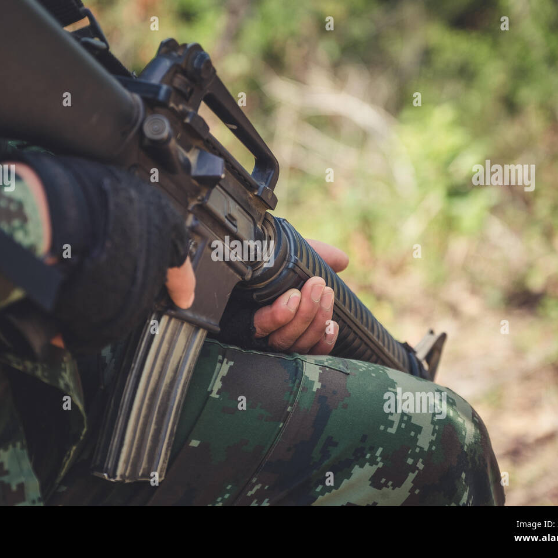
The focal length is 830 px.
What's the camera depth reading for the black glove located at (106, 247)? -> Looks like 30.4 inches.
What's the camera depth reading for the spot at (16, 205)? -> Looks like 29.7 inches.
What's the camera depth reading for the spot at (464, 441)? -> Looks like 40.9 inches.
What's the camera depth reading for the spot at (191, 394)? -> Looks like 38.1 inches.
What's the camera depth reading for the spot at (149, 168)? -> Looks like 36.3 inches.
